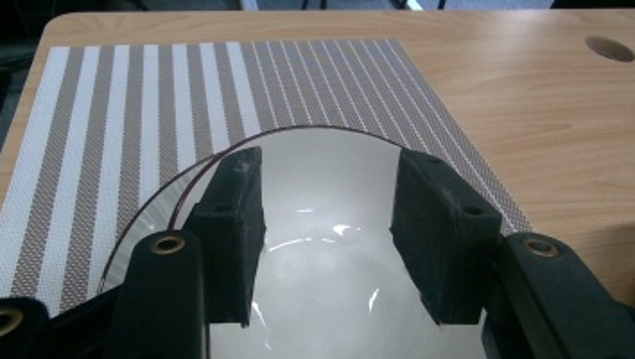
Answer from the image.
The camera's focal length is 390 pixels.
[request] please estimate depth for the surface at (544,79)
[reply] about 14.4 inches
[request] please estimate depth for the surface at (591,245)
[reply] about 9.8 inches
[request] please estimate depth for the striped placemat at (139,96)
[reply] about 10.8 inches
[request] please estimate depth for the surface at (506,253)
[reply] about 2.8 inches
